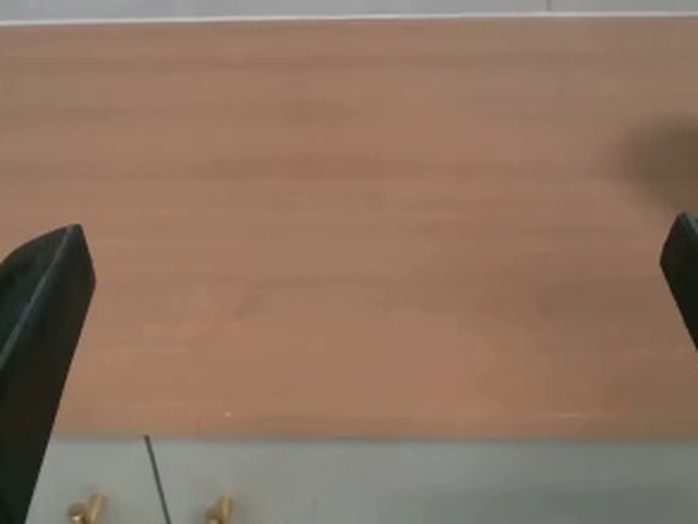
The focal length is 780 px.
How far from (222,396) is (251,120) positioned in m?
0.336

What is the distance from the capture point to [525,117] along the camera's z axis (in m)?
0.671

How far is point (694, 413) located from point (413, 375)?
0.143 metres

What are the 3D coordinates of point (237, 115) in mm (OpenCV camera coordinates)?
(-99, -129, 677)

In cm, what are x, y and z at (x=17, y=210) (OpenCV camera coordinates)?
(-24.2, -3.7, 55.3)

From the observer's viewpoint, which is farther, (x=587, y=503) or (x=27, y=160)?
(x=27, y=160)

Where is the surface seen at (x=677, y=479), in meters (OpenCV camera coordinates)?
(0.185, 0.123, 0.434)

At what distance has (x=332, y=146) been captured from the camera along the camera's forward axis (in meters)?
0.628

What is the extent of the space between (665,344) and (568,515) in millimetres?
118

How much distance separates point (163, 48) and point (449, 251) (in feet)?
1.522

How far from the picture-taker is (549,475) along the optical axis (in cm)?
43.1

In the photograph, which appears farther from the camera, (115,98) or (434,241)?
(115,98)

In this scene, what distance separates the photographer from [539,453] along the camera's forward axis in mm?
418

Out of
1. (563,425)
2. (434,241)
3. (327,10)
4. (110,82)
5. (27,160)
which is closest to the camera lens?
(563,425)

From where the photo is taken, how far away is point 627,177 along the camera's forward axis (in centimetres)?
58.4

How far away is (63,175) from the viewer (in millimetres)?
596

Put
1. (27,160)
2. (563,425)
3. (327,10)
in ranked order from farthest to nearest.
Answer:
(327,10) → (27,160) → (563,425)

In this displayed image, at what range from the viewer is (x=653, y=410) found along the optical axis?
0.391m

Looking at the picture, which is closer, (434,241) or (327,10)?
(434,241)

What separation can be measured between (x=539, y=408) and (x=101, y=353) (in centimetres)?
23.9

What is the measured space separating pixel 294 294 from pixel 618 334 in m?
0.189

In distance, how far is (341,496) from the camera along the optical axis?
44.5 centimetres

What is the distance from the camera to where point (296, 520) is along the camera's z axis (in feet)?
1.511
